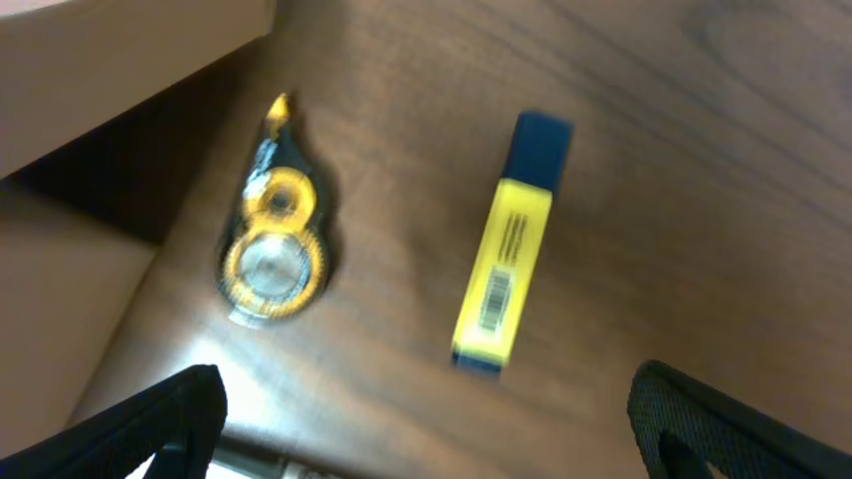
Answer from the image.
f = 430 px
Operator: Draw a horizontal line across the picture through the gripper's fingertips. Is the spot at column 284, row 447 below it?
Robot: Yes.
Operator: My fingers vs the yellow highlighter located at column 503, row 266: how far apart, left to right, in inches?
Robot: 1.4 inches right to line up with the yellow highlighter located at column 503, row 266.
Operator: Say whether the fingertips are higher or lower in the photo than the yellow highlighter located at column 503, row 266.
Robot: In the photo, the fingertips appear lower than the yellow highlighter located at column 503, row 266.
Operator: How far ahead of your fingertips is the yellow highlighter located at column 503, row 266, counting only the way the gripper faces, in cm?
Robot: The yellow highlighter located at column 503, row 266 is 9.4 centimeters ahead.
